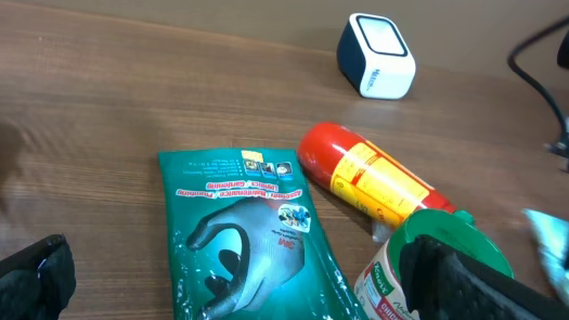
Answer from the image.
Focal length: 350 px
In image terms, is the glove packet located at column 257, row 273 left of the end effector? Reply YES or NO.
NO
Would moving the gripper 0.05 metres in its pointing direction leave it still before the glove packet located at column 257, row 273? Reply YES or NO.
YES
In the wrist camera's image, what's the vertical gap between the glove packet located at column 257, row 273 and the gripper's pointing direction in m? Roughly is fine. Digits only. Use signs: + is up.
-0.13
